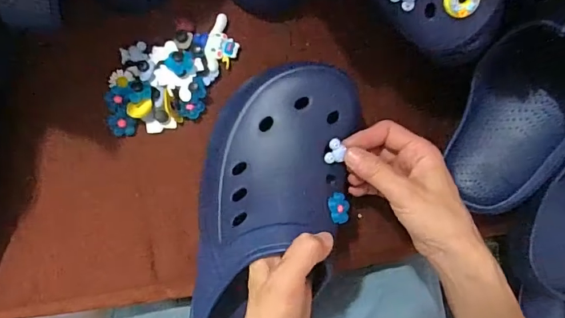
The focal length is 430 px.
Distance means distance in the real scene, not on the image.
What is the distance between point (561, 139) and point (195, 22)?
0.36 m

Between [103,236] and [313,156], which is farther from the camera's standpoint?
[103,236]

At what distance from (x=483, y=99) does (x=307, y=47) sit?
0.18 meters

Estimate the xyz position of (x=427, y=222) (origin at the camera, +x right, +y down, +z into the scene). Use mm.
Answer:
(110, 48, 319)

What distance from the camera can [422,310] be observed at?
512 millimetres

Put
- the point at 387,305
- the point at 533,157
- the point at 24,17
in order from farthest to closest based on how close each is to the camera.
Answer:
1. the point at 387,305
2. the point at 533,157
3. the point at 24,17

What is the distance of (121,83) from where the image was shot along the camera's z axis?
0.42 metres

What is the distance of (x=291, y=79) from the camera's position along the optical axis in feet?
1.20

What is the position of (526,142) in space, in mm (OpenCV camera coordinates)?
(228, -15, 393)

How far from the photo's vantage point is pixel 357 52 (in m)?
0.45

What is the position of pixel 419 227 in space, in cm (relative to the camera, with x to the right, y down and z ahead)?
(10.5, 5.3, 32.3)

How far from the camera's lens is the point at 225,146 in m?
0.36

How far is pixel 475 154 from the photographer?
40.6 centimetres

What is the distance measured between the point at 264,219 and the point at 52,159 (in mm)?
212

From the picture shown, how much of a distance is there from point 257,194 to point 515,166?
24.3 centimetres

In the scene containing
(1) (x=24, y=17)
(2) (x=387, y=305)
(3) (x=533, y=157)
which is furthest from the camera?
(2) (x=387, y=305)

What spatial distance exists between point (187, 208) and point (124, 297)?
0.331 feet

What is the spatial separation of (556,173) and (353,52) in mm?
227

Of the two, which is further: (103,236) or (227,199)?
(103,236)

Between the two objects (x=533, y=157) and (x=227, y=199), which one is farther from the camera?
(x=533, y=157)

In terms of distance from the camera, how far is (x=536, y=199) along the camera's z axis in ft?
1.30

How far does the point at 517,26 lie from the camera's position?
1.161 feet

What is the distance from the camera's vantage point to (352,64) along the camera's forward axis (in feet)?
1.49
